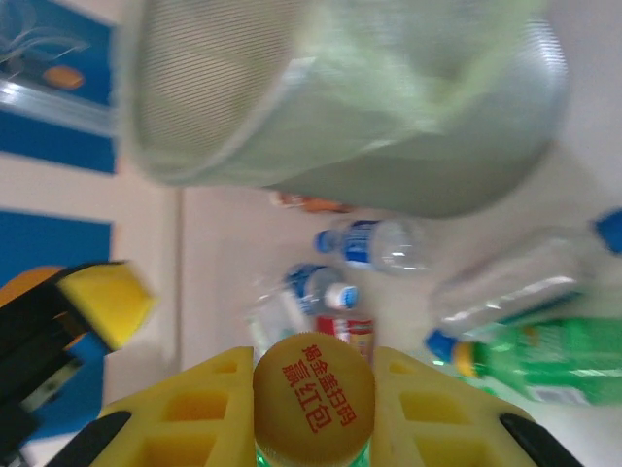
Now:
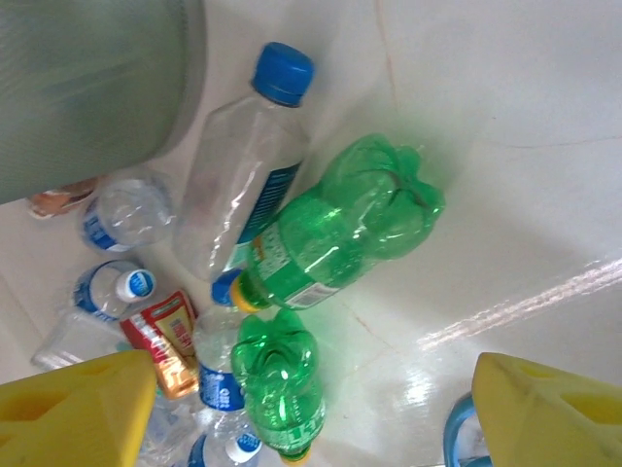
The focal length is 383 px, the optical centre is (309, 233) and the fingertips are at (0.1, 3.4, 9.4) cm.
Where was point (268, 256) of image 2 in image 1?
[540, 347]
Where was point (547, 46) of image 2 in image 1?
out of view
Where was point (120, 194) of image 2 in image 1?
[409, 234]
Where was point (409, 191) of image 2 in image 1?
out of view
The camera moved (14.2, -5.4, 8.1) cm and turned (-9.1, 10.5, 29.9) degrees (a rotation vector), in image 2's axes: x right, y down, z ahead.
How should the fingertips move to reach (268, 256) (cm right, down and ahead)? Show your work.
Same point in image 1: (540, 347)
Lens distortion: small
Corrected for the turn = (540, 347) rotated by (9.1, -10.5, -29.9) degrees = (462, 179)
Parallax in x = 462 - 268 = 194 px
Pixels from centre = 462 - 309 = 153 px
Depth = (focal length * move right - pixels from centre * move ahead) / parallax = (383 * 14.2 - 153 * 8.1) / 194 = (5438.6 - 1239.3) / 194 = 4199.3 / 194 = 21.6 cm
Right of the camera = (x - centre x) * depth / focal length = (268 - 309) * 21.6 / 383 = -2.3 cm
Down from the camera = (y - centre y) * depth / focal length = (256 - 233) * 21.6 / 383 = 1.3 cm
Offset = (right, down, depth) - fingertips = (-2.3, 1.3, 21.6) - (0.1, 3.4, 9.4) = (-2.4, -2.1, 12.2) cm
Would closing now pinch that exact spot? no
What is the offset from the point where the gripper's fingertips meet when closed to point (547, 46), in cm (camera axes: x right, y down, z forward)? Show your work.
Same point in image 1: out of view, so can't triangulate
Estimated depth ~ 16.1 cm
Right of the camera ~ 10.2 cm
Down from the camera ~ -8.0 cm
Offset = (right, down, depth) - fingertips = (10.2, -8.0, 16.1) - (0.1, 3.4, 9.4) = (10.1, -11.4, 6.7) cm
Would closing now pinch that exact spot? no
